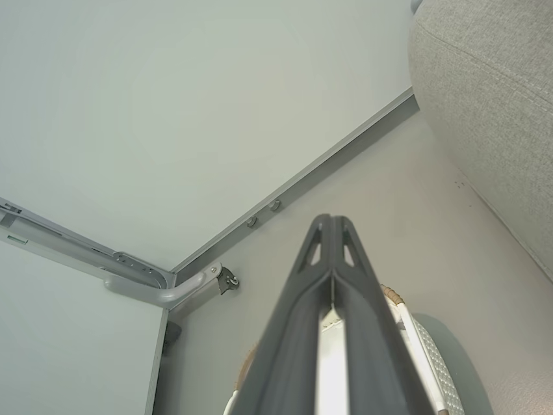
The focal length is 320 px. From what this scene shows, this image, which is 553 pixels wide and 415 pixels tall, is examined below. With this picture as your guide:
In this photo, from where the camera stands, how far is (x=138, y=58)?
2.011ft

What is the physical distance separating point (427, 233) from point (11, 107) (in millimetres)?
820

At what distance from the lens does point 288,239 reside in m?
0.83

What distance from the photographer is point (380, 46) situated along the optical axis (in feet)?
2.02

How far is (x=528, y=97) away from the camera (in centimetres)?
19.3

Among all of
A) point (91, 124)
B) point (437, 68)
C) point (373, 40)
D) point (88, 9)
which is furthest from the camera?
point (91, 124)

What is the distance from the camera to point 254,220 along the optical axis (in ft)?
3.21

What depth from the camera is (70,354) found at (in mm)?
695

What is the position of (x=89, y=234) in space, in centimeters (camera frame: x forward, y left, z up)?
(89.5, 48.2, -6.9)

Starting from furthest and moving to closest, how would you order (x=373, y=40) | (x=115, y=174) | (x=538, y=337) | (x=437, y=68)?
(x=115, y=174) → (x=373, y=40) → (x=538, y=337) → (x=437, y=68)

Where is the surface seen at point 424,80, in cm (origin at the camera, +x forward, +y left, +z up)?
(33.7, -16.7, 14.3)

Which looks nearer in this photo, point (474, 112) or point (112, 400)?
point (474, 112)

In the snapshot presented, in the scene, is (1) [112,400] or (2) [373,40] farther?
(1) [112,400]

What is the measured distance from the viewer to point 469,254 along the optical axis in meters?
0.47

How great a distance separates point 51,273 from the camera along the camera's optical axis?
0.76m

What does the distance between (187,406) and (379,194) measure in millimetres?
660

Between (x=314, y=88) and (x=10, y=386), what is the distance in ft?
2.57

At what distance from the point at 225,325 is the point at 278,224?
0.945ft

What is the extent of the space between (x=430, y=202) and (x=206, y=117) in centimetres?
49.3

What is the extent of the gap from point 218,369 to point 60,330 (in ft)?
1.09

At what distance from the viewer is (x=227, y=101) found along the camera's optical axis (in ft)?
2.22

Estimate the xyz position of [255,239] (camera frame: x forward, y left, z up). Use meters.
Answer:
(0.938, 0.057, -0.093)

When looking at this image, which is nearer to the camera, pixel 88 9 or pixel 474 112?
pixel 474 112
